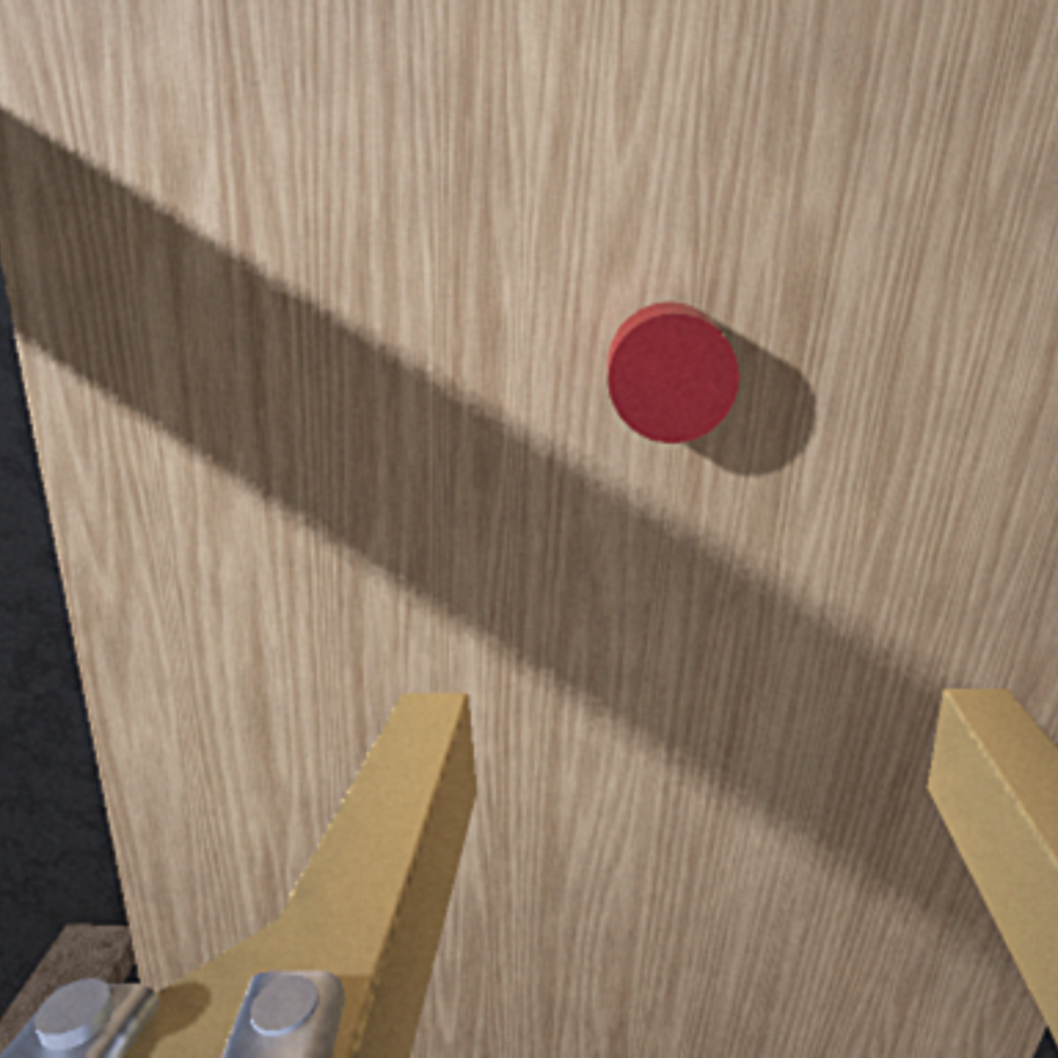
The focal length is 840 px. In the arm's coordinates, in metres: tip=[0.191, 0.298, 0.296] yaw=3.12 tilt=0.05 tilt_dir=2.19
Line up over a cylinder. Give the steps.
Cylinder: pixel (670, 373)
Where the gripper would land: (640, 370)
Gap right in the picture ≈ 0.011 m
Gap up in the picture ≈ -0.001 m
Picture right, in the arm's axes = (cos(yaw), sin(yaw)) = (cos(3.12), sin(3.12)) = (-1.000, 0.022)
Picture up, in the arm's axes = (-sin(yaw), cos(yaw)) = (-0.022, -1.000)
Move = gap right × picture right + gap up × picture up = 0.011 × (-1.000, 0.022) + (-0.001) × (-0.022, -1.000) = (-0.011, 0.001) m
New position = tip + move = (0.191, 0.298) + (-0.011, 0.001) = (0.180, 0.299) m
Length of the move = √((-0.011)² + 0.001²) = 0.011 m
Lined up before the move (within 0.02 m)? 0.011 < 0.02, so yes
